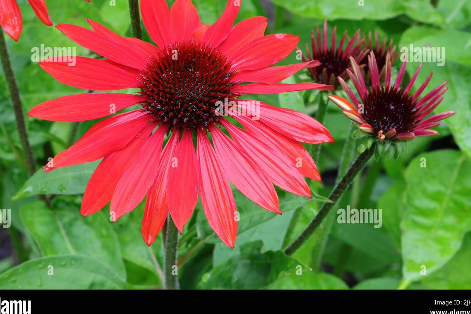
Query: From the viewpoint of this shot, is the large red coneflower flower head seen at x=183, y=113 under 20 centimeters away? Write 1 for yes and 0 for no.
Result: 0
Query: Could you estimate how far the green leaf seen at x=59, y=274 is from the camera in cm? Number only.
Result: 33.2
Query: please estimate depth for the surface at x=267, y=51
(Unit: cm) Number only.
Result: 28.4
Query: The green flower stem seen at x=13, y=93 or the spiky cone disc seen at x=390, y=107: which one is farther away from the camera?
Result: green flower stem
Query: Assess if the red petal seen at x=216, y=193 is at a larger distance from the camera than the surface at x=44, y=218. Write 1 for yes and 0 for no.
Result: 0
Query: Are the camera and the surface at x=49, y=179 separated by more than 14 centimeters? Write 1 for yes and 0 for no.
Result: 1
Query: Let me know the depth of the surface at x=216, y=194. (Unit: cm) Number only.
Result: 27.1
